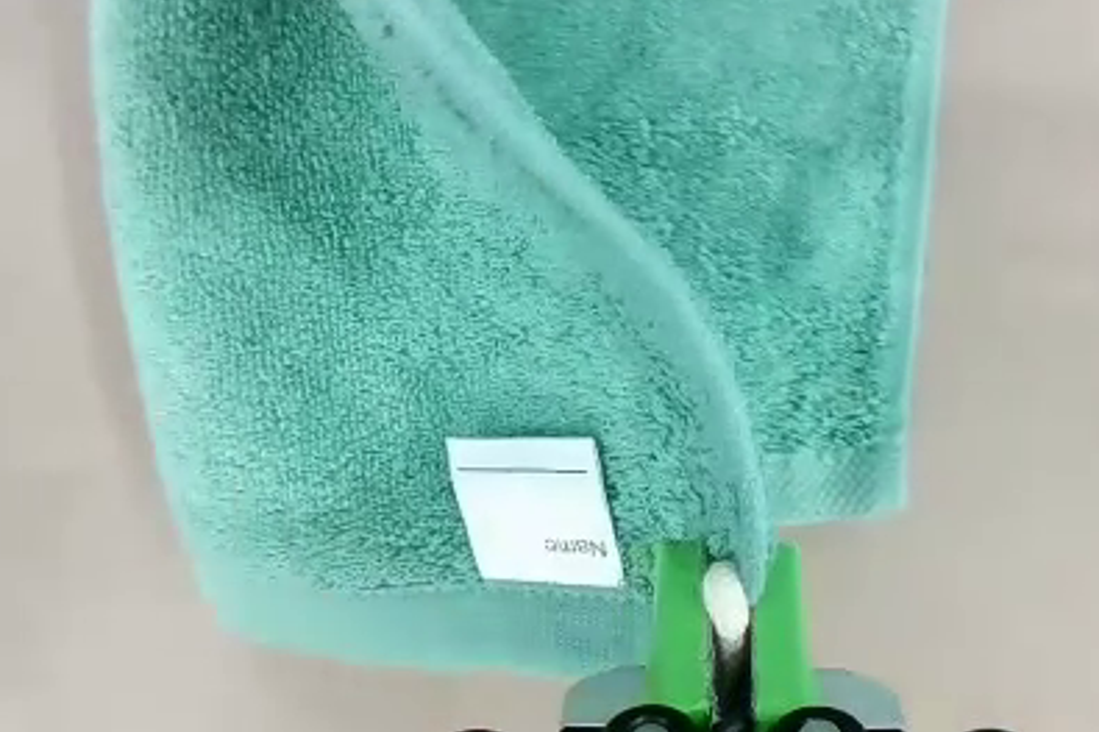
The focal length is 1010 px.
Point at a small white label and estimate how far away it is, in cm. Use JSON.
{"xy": [532, 502], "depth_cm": 20.9}
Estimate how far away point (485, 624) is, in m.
0.221
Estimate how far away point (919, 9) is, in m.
0.210
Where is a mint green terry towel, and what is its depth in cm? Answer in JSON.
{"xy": [518, 23], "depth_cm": 19.6}
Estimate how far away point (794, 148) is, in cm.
21.6
